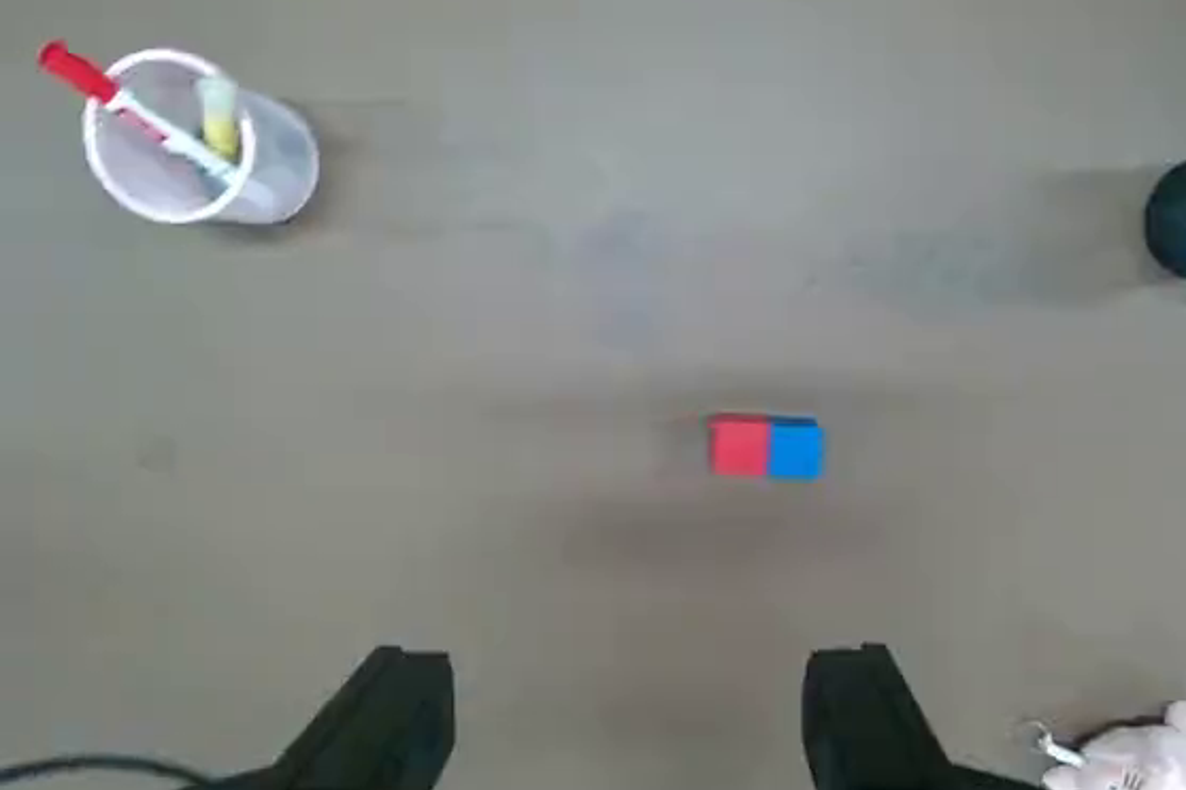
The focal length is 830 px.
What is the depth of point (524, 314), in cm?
55.7
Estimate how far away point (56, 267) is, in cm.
54.1
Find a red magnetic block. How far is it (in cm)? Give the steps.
Location: (739, 441)
Edges: (710, 446), (769, 446)
Size in pixels = 769 - 710 = 59 px
Physical size ≈ 3.9 cm
Distance = focal length · physical size / size in pixels = 830 · 3.9 / 59 = 54.9 cm
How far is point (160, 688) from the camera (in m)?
0.59
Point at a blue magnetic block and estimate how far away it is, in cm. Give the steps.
Location: (797, 437)
Edges: (794, 477), (798, 420)
Size in pixels = √((798 - 794)² + (477 - 420)²) = 57 px
Physical size ≈ 3.8 cm
Distance = focal length · physical size / size in pixels = 830 · 3.8 / 57 = 55.3 cm
